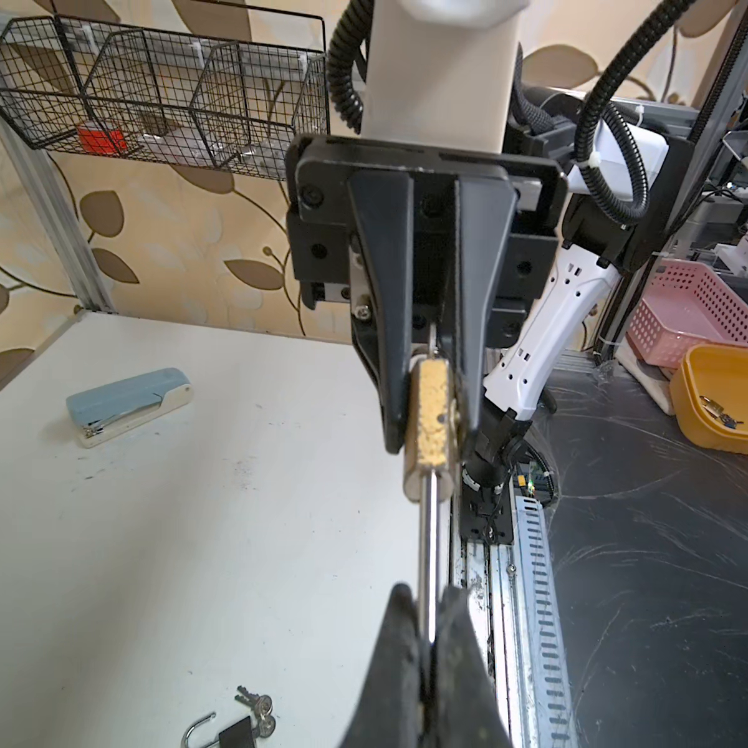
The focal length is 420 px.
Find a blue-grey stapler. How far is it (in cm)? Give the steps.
Position in the image: (125, 403)
Endpoints: (123, 379), (139, 424)
Apparent size = sqrt((139 - 123)^2 + (424 - 379)^2) = 48 px
Real size ≈ 6.6 cm
Depth = focal length * real size / apparent size = 420 * 6.6 / 48 = 57.8 cm
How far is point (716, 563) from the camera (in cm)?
55.6
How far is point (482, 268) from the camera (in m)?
0.121
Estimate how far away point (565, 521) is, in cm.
57.6
